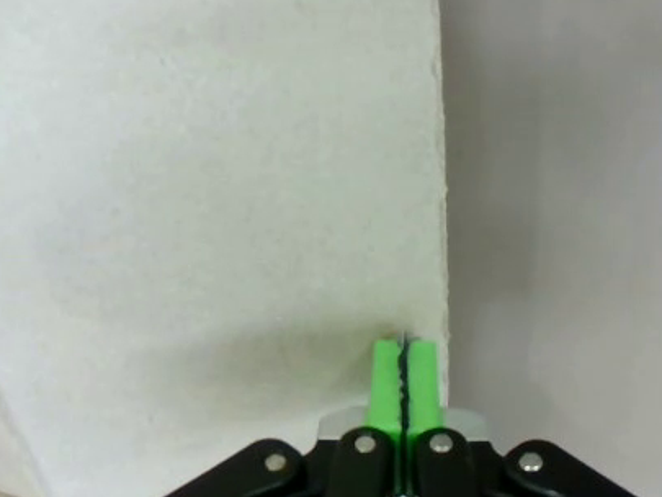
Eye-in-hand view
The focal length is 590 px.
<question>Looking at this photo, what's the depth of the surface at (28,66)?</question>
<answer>About 106 millimetres.</answer>
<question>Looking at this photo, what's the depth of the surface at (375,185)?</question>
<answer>About 118 millimetres.</answer>
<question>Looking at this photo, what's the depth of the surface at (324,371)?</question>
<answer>About 137 millimetres.</answer>
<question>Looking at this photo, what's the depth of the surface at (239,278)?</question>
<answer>About 126 millimetres.</answer>
